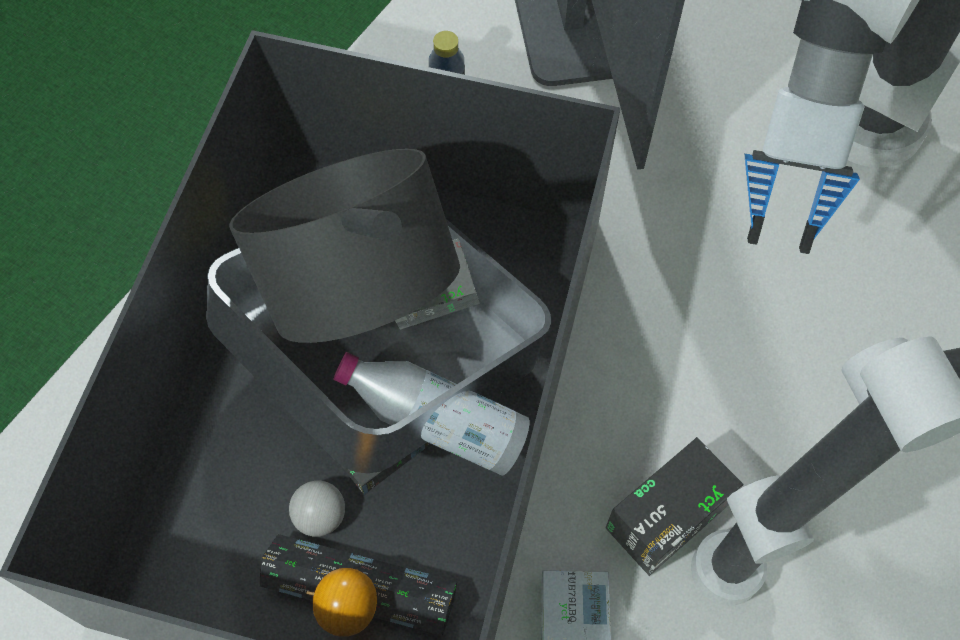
Question: need width of the ball
No need to be exact. Tell me briefly.
Answer: About 5 centimetres, judging by the image.

Question: Can u tell how long the box located at (672, 505) is
No need to be exact. Tell me briefly.
Answer: I'd say 13 centimetres.

Question: Any idea how wide the box located at (672, 505) is? No need to be exact. Tell me briefly.
Answer: I'd estimate 7 centimetres.

Question: What's the distance from my viewpoint to the box located at (672, 505)? No need to be exact. Tell me briefly.
Answer: Close to 106 centimetres.

